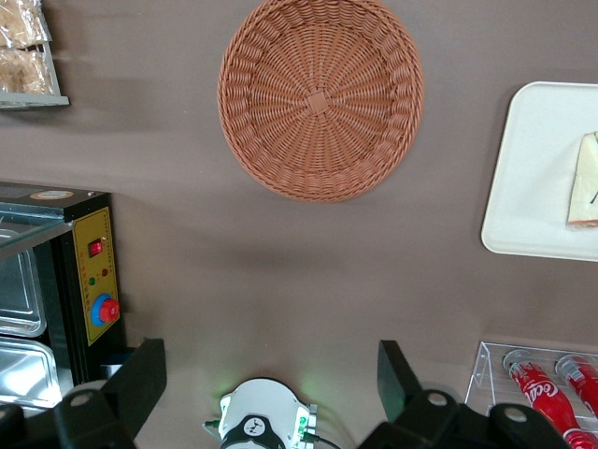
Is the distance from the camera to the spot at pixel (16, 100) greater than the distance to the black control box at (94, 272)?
no
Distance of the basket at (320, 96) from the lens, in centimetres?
55.6 centimetres
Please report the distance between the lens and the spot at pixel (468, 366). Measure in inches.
27.0 inches
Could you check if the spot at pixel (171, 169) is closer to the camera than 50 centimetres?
no
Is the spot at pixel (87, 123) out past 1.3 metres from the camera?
no
